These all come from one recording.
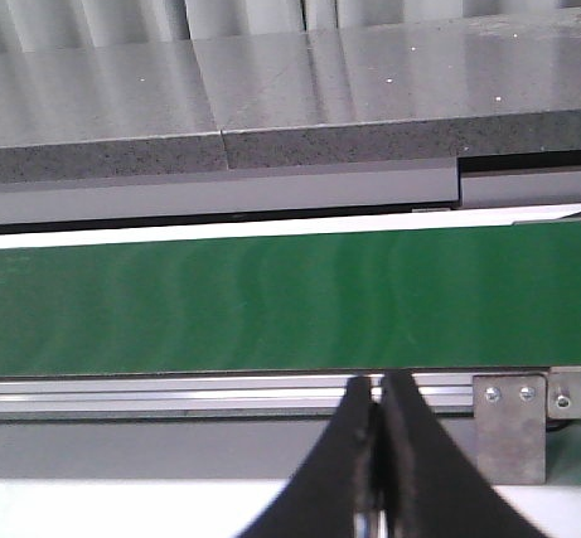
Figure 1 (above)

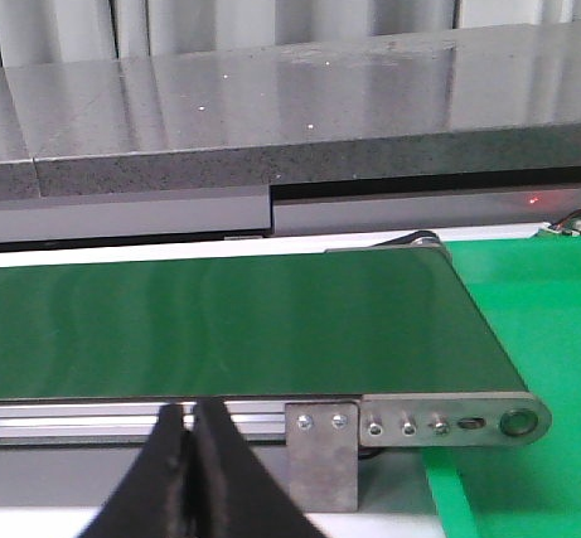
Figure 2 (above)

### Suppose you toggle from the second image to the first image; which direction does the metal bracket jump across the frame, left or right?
right

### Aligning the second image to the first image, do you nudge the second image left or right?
right

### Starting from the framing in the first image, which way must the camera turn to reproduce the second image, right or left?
right

